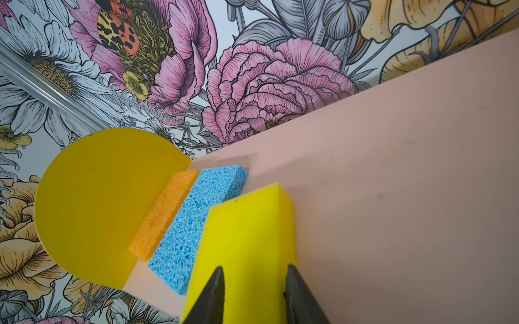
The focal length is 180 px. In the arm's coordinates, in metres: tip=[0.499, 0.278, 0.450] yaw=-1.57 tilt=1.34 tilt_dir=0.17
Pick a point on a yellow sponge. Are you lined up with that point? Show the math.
Yellow sponge: pixel (246, 233)
Going straight down, the gripper lands at: (259, 279)
Error right in the picture ≈ -0.009 m
Error up in the picture ≈ 0.028 m
Picture right, in the arm's axes = (cos(yaw), sin(yaw)) = (cos(-1.57), sin(-1.57)) = (0.001, -1.000)
Picture up, in the arm's axes = (-sin(yaw), cos(yaw)) = (1.000, 0.001)
Move = error right × picture right + error up × picture up = -0.009 × (0.001, -1.000) + 0.028 × (1.000, 0.001) = (0.028, 0.009) m
Goal = tip + move = (0.499, 0.278) + (0.028, 0.009) = (0.527, 0.287) m
Distance to move = √(0.028² + 0.009²) = 0.029 m
Lined up (within 0.02 m)? 0.029 ≥ 0.02, so no
